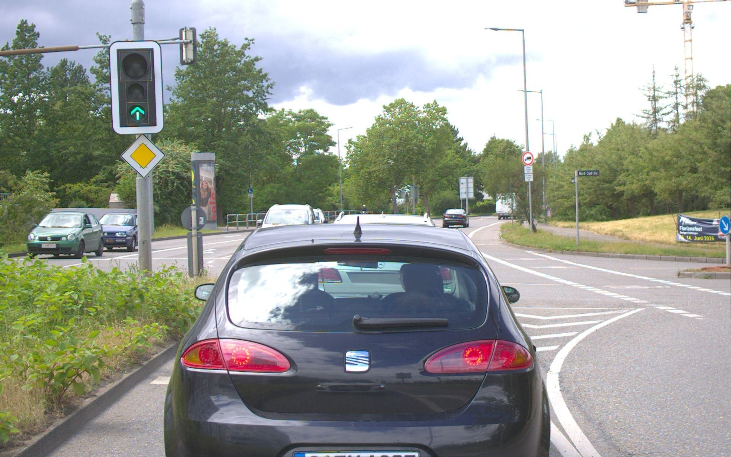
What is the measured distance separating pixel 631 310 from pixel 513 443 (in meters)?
15.3

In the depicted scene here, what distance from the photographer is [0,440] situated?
700cm

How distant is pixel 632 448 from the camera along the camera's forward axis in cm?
852

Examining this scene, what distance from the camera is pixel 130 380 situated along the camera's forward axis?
35.6 ft

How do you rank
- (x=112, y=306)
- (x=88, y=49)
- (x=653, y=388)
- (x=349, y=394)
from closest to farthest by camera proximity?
(x=349, y=394) < (x=653, y=388) < (x=112, y=306) < (x=88, y=49)

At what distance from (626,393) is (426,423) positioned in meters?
6.18

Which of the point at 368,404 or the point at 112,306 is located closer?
the point at 368,404

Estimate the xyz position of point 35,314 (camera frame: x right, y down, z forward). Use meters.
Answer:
(-3.16, 0.87, 12.60)

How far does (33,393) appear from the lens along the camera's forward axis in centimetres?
856

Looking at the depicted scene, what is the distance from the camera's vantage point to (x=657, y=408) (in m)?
10.3

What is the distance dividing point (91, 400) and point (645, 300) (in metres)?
14.1

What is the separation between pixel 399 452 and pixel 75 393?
172 inches

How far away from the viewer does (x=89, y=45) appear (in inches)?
1347

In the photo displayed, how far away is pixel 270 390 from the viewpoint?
5.23 m

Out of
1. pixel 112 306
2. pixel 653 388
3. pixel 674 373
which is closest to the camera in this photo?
pixel 653 388

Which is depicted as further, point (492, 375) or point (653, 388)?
point (653, 388)

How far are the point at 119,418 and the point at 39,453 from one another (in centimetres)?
187

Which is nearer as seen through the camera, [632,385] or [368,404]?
[368,404]

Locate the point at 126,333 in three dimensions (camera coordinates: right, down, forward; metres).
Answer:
(-2.13, 0.98, 11.77)

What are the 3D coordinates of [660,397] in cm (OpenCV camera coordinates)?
(250, 145, 1096)

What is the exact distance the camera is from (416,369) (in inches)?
209

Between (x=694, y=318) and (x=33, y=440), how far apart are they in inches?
494

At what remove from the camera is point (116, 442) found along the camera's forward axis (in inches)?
338
